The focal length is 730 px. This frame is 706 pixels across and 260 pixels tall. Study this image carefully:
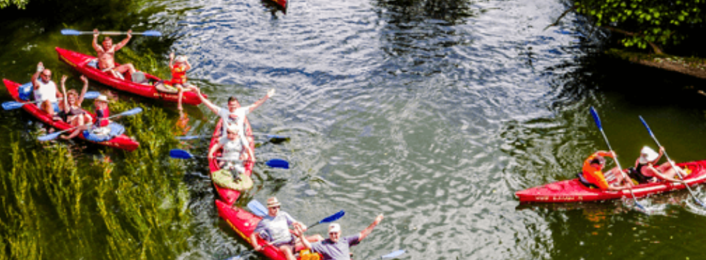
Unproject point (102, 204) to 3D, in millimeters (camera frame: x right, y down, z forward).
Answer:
(-4902, 1462, 14500)

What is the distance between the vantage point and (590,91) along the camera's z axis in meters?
19.1

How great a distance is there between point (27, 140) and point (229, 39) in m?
7.18

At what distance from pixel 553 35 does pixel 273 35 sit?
28.7ft

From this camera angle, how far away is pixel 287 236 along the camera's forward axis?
13.0m

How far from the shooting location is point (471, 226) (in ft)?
46.3

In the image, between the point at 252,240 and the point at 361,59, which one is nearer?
the point at 252,240

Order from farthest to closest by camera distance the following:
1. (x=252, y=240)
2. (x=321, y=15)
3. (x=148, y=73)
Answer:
(x=321, y=15) → (x=148, y=73) → (x=252, y=240)

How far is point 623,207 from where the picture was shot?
14.7 m

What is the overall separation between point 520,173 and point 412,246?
3.57 m

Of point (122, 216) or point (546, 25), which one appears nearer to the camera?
point (122, 216)

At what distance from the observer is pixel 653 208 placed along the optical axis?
14.6 m

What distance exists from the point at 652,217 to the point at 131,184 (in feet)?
34.9

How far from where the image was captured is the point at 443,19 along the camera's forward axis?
23658 millimetres

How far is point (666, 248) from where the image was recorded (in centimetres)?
1336

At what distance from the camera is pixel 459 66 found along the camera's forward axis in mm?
20551

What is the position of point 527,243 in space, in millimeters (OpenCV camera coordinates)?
(3320, 2156, 13651)

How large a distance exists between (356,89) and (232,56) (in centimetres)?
426

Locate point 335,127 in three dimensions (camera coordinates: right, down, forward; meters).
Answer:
(-0.41, -0.06, 17.46)

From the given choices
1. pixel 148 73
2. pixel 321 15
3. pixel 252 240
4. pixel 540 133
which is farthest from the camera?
pixel 321 15

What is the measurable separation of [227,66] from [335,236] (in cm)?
965

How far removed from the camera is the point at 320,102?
18639 mm

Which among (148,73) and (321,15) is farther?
(321,15)
